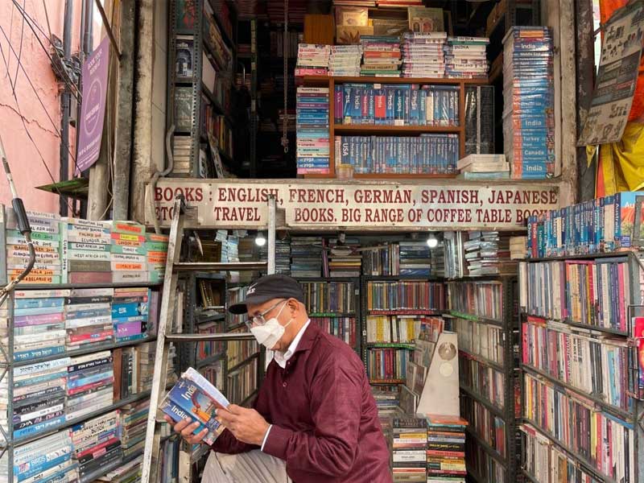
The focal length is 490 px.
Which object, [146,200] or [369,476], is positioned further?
[146,200]

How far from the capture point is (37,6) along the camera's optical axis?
5.18 metres

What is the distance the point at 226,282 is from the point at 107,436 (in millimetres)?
1792

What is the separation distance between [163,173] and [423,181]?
1.57 metres

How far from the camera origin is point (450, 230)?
3.03 metres

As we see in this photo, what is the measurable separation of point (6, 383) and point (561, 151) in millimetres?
3106

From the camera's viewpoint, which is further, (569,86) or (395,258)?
(395,258)

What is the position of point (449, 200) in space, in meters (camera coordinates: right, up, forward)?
(0.78, 0.25, 3.02)

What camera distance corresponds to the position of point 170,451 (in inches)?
111

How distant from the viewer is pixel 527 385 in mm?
2818

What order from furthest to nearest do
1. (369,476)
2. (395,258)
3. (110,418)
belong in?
(395,258)
(110,418)
(369,476)

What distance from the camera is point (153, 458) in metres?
2.25

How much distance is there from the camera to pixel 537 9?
343 centimetres

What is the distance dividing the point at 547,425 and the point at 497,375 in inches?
30.6

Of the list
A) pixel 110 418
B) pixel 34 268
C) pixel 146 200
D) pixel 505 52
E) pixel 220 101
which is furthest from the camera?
pixel 220 101

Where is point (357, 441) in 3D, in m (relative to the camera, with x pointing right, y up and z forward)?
(0.11, -0.63, 1.55)

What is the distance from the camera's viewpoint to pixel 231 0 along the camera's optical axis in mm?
4090

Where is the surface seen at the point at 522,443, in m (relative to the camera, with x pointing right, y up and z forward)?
(1.19, -1.20, 2.92)

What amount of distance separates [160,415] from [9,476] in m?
0.67

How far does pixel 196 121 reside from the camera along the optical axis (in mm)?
3125

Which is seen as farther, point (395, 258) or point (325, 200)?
point (395, 258)

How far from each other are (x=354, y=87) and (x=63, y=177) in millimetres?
3706

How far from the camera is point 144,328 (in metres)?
2.58
